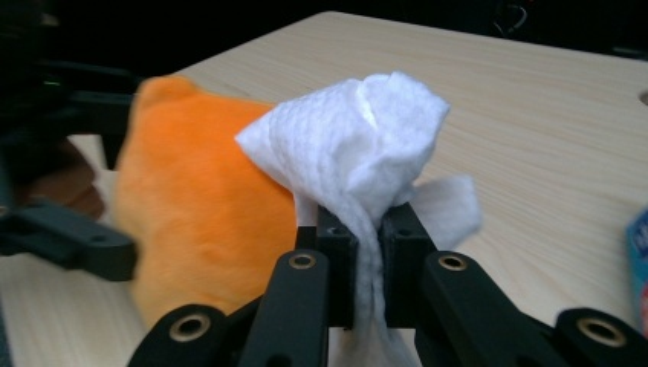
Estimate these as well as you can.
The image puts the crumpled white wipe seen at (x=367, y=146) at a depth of 8.6 cm.
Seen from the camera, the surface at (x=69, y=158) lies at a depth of 18.5 cm.
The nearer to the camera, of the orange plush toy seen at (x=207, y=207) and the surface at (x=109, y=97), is the orange plush toy seen at (x=207, y=207).
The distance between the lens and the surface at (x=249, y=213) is 10.6 cm.
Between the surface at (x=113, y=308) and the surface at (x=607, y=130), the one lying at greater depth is the surface at (x=607, y=130).
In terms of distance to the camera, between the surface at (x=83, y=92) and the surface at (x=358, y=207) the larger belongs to the surface at (x=83, y=92).
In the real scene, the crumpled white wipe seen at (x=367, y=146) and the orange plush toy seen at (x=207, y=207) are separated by 5.2 cm, point to point.
